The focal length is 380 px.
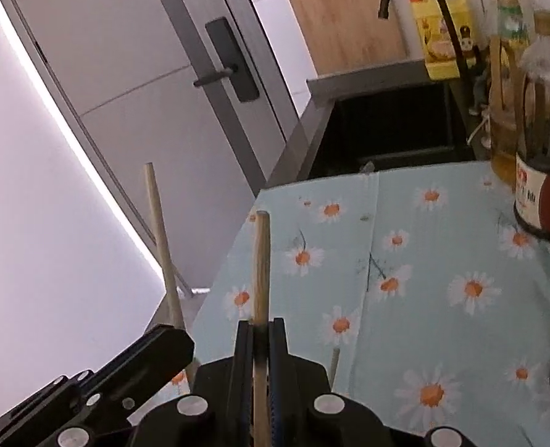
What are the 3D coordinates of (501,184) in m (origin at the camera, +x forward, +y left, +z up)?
(0.478, -0.329, 0.059)

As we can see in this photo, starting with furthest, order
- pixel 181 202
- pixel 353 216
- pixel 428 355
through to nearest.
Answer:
pixel 181 202 → pixel 353 216 → pixel 428 355

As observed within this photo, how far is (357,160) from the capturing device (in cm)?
101.9

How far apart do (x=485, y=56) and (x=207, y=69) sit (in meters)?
0.808

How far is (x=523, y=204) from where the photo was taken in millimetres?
385

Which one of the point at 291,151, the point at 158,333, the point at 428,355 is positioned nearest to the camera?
the point at 158,333

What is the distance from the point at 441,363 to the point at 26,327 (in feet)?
4.694

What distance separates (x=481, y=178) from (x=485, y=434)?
0.380 meters

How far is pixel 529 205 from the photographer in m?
0.372

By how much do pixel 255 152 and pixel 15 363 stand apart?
119.8 centimetres

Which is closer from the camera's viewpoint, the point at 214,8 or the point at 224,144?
the point at 214,8

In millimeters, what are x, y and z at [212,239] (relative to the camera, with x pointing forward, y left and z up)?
(1628, 272, -70)

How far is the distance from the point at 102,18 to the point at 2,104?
0.526 metres

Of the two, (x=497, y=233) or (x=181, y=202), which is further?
(x=181, y=202)

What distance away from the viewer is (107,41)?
3.654 feet

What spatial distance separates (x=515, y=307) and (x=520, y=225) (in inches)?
5.07

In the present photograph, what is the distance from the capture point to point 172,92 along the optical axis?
3.942ft

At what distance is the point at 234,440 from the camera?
6.8 centimetres

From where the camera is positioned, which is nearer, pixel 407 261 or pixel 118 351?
pixel 407 261

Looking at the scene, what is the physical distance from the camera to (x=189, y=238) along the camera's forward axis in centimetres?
165.9

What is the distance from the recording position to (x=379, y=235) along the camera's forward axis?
496 mm

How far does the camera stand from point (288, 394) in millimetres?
82

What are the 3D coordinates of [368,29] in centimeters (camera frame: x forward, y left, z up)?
(87.0, -24.4, 50.0)
